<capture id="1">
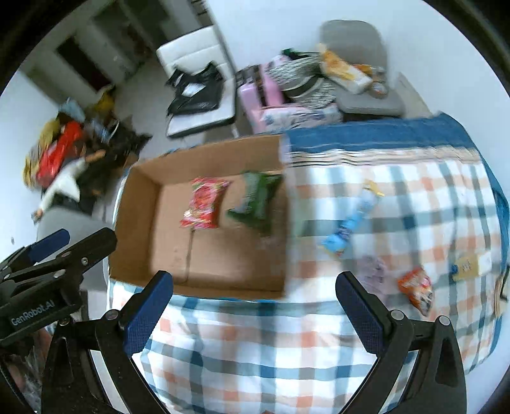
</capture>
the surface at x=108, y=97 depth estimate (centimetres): 231
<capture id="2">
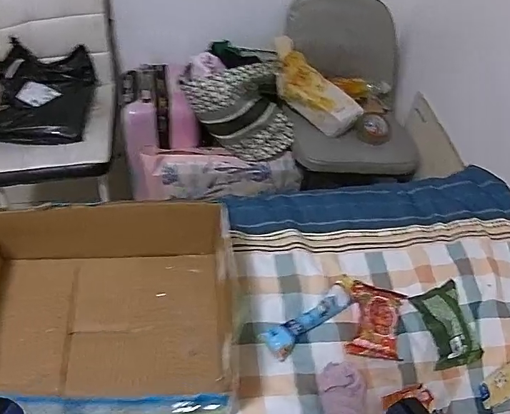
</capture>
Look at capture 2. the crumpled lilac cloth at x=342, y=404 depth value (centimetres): 48
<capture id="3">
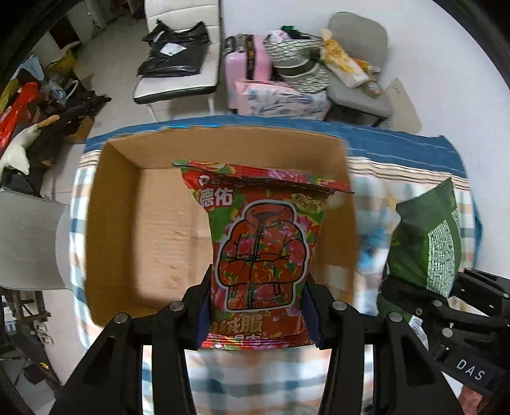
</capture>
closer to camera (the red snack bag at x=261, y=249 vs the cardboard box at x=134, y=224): red snack bag
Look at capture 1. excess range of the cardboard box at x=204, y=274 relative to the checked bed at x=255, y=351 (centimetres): 7
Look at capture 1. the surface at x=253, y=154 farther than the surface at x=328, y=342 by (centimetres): 8
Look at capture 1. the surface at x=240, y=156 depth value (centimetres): 36
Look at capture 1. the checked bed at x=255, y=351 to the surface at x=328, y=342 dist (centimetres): 13
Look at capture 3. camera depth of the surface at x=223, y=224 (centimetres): 9
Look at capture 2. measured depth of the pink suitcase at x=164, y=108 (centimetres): 127
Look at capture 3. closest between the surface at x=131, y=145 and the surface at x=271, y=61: surface at x=131, y=145
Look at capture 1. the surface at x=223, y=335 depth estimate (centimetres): 31
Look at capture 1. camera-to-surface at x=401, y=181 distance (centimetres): 32
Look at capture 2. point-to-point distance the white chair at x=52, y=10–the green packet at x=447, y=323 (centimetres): 136
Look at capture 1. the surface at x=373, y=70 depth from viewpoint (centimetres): 74
